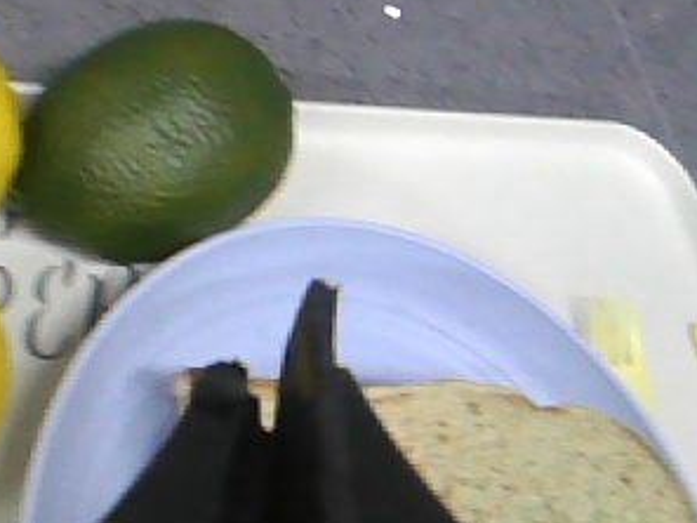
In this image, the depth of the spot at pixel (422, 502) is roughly 93 mm.
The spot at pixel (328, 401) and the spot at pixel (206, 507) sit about 21 mm from each other.
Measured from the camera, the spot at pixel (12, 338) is 328 mm away.
